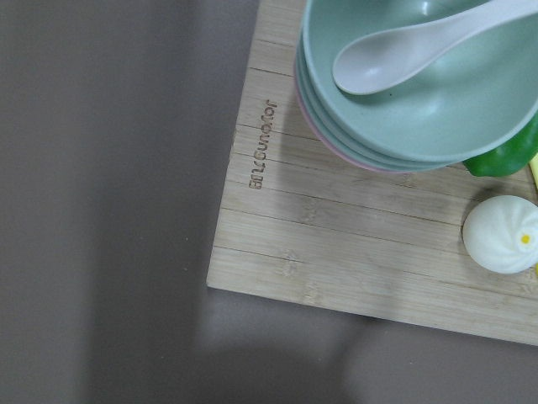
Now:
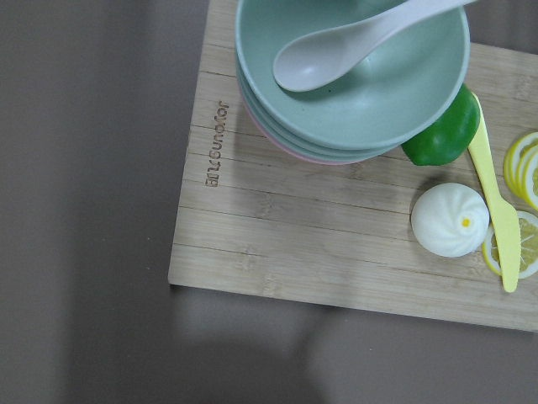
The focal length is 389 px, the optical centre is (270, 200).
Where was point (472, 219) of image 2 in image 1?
[532, 235]
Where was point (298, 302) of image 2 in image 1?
[338, 311]
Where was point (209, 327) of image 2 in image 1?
[246, 333]
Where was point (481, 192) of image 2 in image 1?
out of view
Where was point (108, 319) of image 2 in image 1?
[144, 319]
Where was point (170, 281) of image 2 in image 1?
[209, 284]
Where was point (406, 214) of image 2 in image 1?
[457, 225]
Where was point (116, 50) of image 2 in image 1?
[161, 42]
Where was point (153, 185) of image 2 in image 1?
[194, 184]
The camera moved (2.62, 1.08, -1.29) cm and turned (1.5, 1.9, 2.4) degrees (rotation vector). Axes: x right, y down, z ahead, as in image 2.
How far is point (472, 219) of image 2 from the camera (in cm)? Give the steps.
In image 1: (532, 235)
Lens distortion: small
With the camera's turn undone = (532, 235) rotated by (-1.5, -1.9, -2.4) degrees = (516, 234)
Disparity in x = 516 - 472 = 44 px
Pixels from centre = 516 - 270 = 246 px
Depth = (focal length * move right - pixels from centre * move ahead) / disparity = (389 * 2.62 - 246 * (-1.29)) / 44 = (1019.18 - (-317.34)) / 44 = 1336.52 / 44 = 30.4 cm
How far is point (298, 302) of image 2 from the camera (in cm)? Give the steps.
In image 1: (338, 311)
Lens distortion: small
With the camera's turn undone = (338, 311) rotated by (-1.5, -1.9, -2.4) degrees = (330, 319)
Disparity in x = 330 - 298 = 32 px
Pixels from centre = 330 - 270 = 60 px
Depth = (focal length * move right - pixels from centre * move ahead) / disparity = (389 * 2.62 - 60 * (-1.29)) / 32 = (1019.18 - (-77.4)) / 32 = 1096.58 / 32 = 34.3 cm
